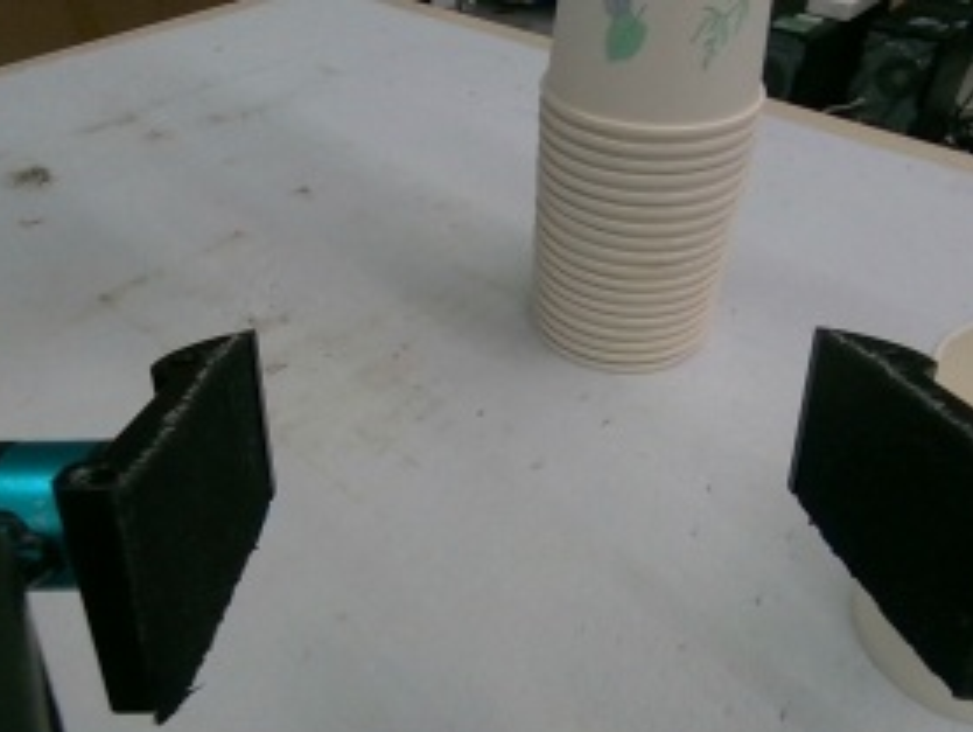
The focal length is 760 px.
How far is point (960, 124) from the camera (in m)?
1.749
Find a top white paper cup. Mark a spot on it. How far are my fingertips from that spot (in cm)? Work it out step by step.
Where the fingertips would meet: pixel (532, 463), depth ≈ 11.2 cm
Top white paper cup: pixel (656, 61), depth ≈ 21.3 cm
Forward = object depth - fingertip depth = 21.3 - 11.2 = 10.1 cm
Right of the fingertips ≈ 4.3 cm
Down from the fingertips ≈ -10.7 cm
Straight-line distance = √(forward² + right² + down²) = √(10.1² + 4.3² + (-10.7)²) = 15.3 cm
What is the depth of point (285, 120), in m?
0.465
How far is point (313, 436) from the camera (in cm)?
26.6
